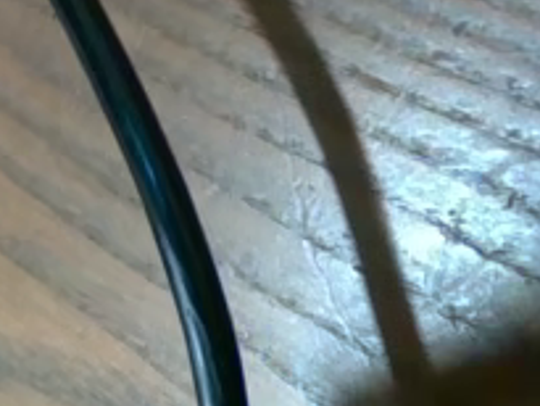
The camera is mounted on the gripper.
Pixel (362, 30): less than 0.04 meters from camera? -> No.
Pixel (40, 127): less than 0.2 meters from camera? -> Yes.
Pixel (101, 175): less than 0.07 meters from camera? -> No.
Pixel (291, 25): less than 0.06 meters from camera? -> No.
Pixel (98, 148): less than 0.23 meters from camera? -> Yes.
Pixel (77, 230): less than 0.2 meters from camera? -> Yes.
